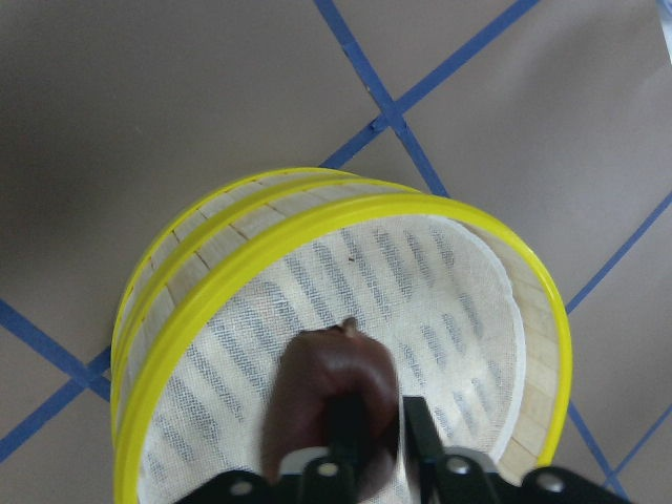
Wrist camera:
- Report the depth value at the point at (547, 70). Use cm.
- It's roughly 35.2cm from the lens.
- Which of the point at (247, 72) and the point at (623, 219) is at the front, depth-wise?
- The nearer one is the point at (247, 72).
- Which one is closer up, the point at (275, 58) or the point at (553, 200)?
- The point at (275, 58) is the nearer one.
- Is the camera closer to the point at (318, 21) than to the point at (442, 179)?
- yes
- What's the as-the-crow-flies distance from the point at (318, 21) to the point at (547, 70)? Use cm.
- Roughly 17.9cm.
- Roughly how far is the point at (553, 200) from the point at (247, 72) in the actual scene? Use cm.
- About 25.8cm, straight-line.
